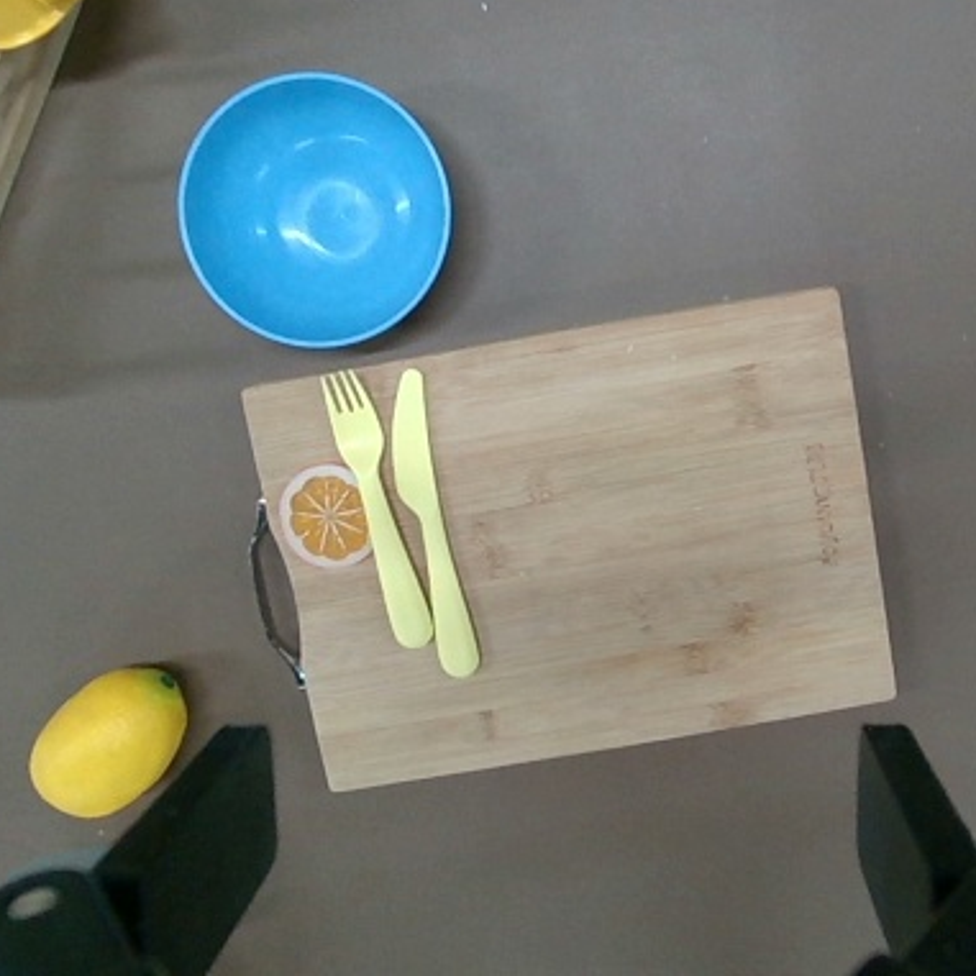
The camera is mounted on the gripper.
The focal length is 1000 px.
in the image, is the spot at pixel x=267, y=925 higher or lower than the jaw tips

Lower.

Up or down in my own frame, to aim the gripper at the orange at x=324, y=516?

down

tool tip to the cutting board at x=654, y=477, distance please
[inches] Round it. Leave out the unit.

15

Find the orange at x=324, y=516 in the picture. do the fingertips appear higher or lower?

Lower.

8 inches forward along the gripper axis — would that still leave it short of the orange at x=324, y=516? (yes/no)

Yes.

